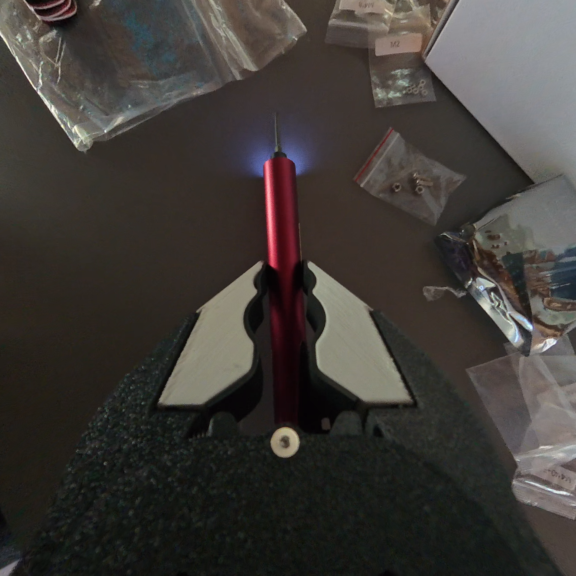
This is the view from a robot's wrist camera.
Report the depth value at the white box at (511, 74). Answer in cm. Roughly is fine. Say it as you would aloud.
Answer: thirteen centimetres
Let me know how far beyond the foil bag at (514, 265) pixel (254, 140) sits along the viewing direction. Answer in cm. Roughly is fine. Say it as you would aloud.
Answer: two centimetres
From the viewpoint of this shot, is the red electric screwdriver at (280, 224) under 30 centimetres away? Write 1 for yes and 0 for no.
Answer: 1
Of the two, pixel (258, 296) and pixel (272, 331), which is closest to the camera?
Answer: pixel (258, 296)
